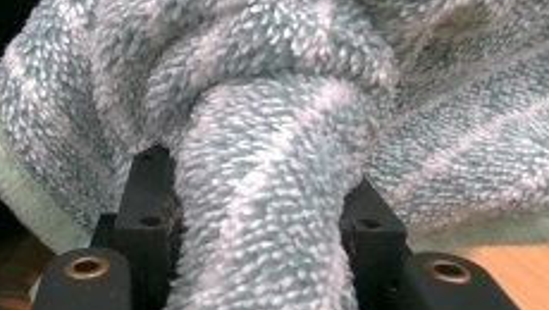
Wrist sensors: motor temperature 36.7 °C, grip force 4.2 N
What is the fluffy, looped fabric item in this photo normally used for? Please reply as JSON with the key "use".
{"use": "drying or wiping things"}
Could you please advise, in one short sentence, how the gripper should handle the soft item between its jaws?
Please hold a fold of it firmly and lift slowly so its loops don't snag.
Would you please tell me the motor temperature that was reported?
36.7 °C
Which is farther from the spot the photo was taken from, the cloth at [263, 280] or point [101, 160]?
Point [101, 160] is farther.
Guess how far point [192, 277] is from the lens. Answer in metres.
Depth: 0.073 metres.
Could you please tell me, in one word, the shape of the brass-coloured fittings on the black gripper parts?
Round
